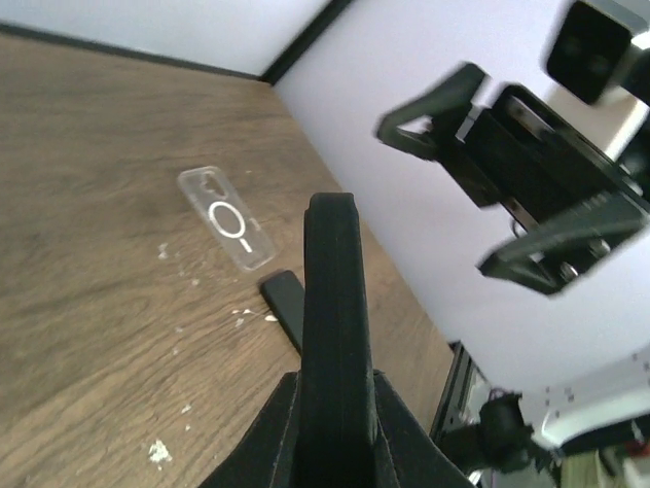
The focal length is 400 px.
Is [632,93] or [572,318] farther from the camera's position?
[572,318]

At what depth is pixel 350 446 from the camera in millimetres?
60

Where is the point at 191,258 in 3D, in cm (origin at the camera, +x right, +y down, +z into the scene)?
(-15.0, 1.7, 45.6)

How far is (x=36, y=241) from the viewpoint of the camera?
0.342 m

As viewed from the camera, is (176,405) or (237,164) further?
(237,164)

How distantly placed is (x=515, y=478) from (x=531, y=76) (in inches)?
29.13

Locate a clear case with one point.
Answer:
[225,215]

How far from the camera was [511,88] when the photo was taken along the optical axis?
24.6 centimetres

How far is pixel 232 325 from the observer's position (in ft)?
1.472

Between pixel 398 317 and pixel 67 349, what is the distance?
1.801 ft

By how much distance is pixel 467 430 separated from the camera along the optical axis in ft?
1.945

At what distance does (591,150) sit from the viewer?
8.65 inches

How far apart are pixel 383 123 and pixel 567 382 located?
47.4 cm

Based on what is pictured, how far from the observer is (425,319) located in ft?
2.694

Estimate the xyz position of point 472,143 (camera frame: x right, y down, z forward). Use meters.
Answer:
(0.100, -0.068, 0.271)

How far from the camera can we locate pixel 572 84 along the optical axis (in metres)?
0.211

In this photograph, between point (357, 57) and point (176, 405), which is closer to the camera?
point (176, 405)

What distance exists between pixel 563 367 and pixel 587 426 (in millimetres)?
366
